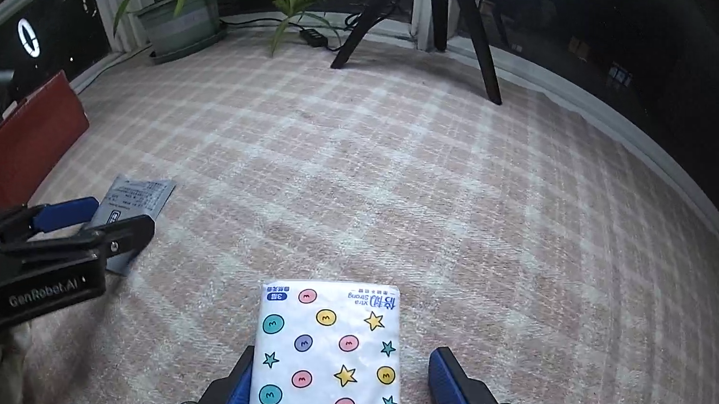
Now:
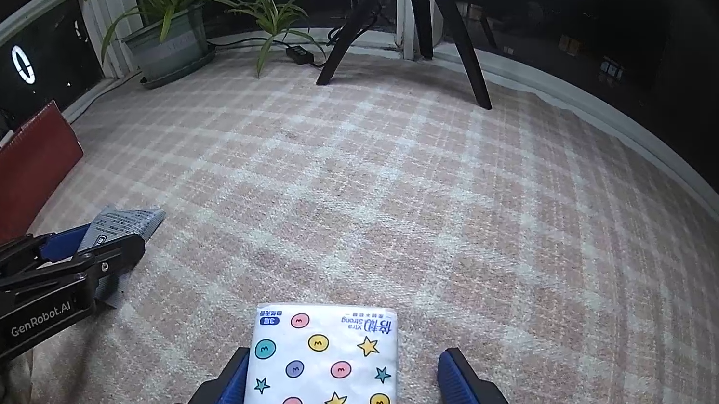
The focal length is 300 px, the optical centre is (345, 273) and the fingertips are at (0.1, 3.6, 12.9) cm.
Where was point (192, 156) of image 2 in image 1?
[205, 130]
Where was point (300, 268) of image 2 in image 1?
[315, 242]
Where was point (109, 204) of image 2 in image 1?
[118, 176]
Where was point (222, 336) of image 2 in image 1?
[235, 306]
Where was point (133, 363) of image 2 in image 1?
[140, 332]
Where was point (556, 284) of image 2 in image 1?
[556, 275]
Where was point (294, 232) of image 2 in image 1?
[309, 208]
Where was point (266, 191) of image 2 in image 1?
[281, 167]
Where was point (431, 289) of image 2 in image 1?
[440, 270]
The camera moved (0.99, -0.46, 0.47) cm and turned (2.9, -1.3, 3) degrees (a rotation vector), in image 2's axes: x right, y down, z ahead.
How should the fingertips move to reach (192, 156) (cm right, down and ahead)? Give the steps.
Same point in image 1: (205, 130)
Lens distortion: significant, but it mostly cancels in the depth
With the camera's turn undone = (205, 130) rotated by (-2.9, 1.3, -3) degrees = (209, 157)
Shift in x = 209 - 192 = 17 px
Pixels from centre = 209 - 345 = -136 px
Depth = (focal length × move right - pixels from centre × move ahead) / shift = (300 × 0.99 - (-136) × 0.47) / 17 = (297 - (-63.92)) / 17 = 360.92 / 17 = 21.2 cm
Right of the camera ≈ -12.8 cm
Down from the camera ≈ -9.7 cm
From the fingertips = (right, down, depth) - fingertips = (-12.8, -9.7, 21.2) - (0.1, 3.6, 12.9) = (-12.9, -13.3, 8.3) cm
Would the fingertips close on that exact spot? no
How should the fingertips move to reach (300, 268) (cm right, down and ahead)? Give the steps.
Same point in image 1: (315, 242)
Lens distortion: small
With the camera's turn undone = (315, 242) rotated by (-2.9, 1.3, -3) degrees = (321, 259)
Shift in x = 321 - 300 = 21 px
Pixels from centre = 321 - 345 = -24 px
Depth = (focal length × move right - pixels from centre × move ahead) / shift = (300 × 0.99 - (-24) × 0.47) / 21 = (297 - (-11.28)) / 21 = 308.28 / 21 = 14.7 cm
Right of the camera = (x - centre x) × depth / focal length = (300 - 345) × 14.7 / 300 = -2.2 cm
Down from the camera = (y - centre y) × depth / focal length = (268 - 273) × 14.7 / 300 = -0.2 cm
From the fingertips = (right, down, depth) - fingertips = (-2.2, -0.2, 14.7) - (0.1, 3.6, 12.9) = (-2.3, -3.8, 1.8) cm
Would the fingertips close on that exact spot? no
